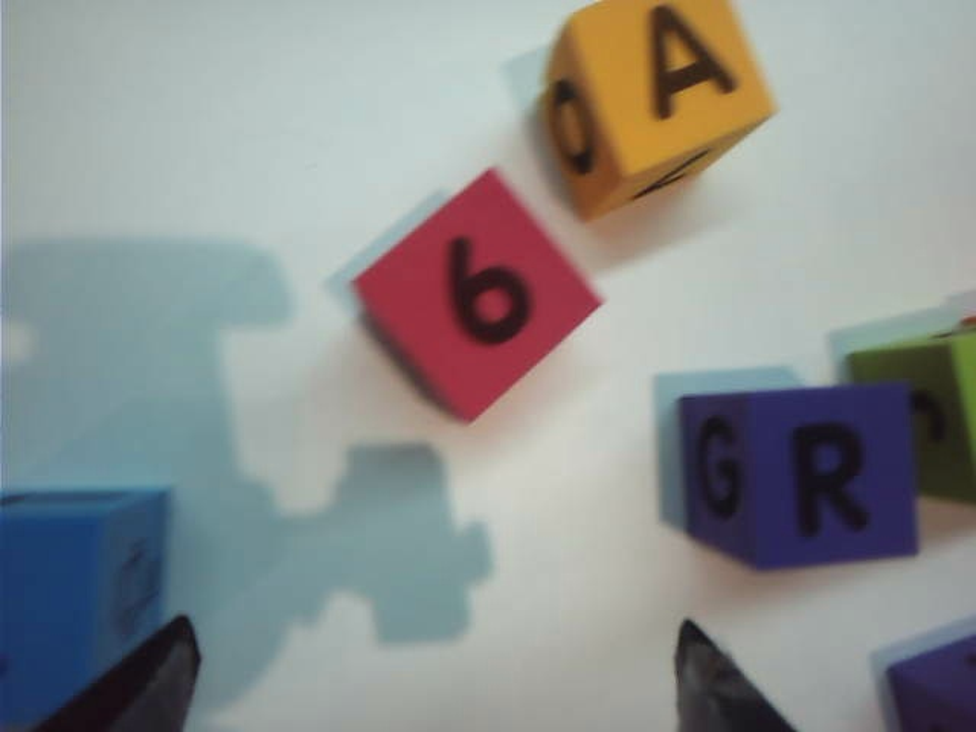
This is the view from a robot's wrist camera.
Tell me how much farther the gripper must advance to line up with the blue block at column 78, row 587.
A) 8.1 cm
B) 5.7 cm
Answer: B
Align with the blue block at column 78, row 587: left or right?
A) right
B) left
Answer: B
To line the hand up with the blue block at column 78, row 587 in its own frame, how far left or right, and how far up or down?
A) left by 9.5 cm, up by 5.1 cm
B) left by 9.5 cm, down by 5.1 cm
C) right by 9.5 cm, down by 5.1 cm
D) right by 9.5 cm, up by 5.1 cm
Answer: B
